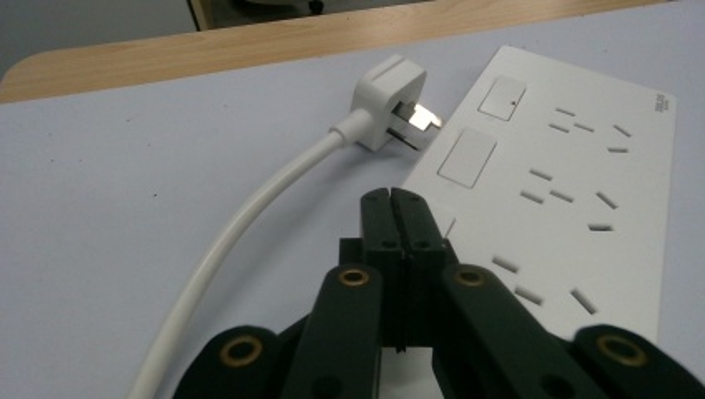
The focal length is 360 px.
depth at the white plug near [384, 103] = 150 mm
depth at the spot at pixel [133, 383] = 103 mm
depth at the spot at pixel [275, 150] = 175 mm
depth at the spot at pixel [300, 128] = 185 mm
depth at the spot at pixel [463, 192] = 128 mm
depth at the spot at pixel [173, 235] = 144 mm
